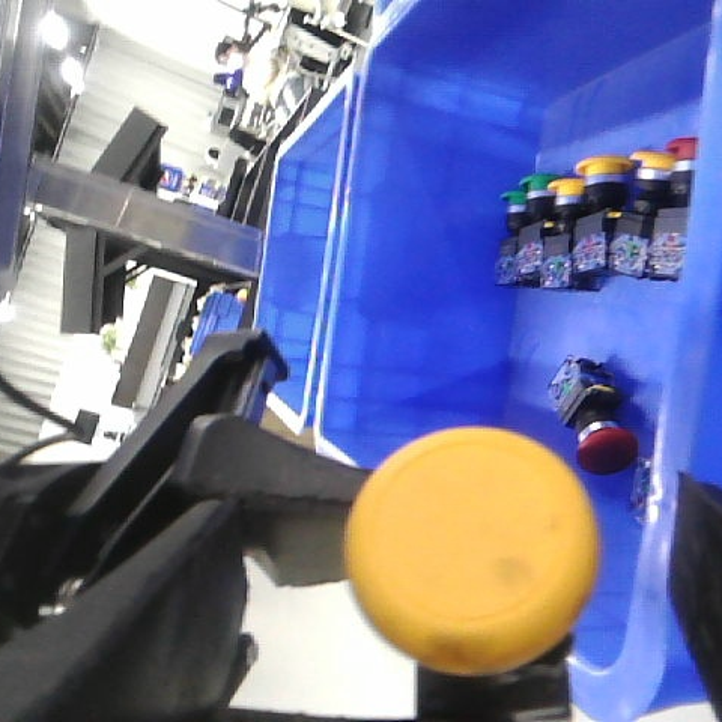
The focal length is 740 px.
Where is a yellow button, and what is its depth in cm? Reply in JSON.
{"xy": [474, 548], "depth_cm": 11.4}
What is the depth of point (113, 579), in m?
0.089
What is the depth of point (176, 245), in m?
1.017
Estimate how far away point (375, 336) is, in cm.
59.5
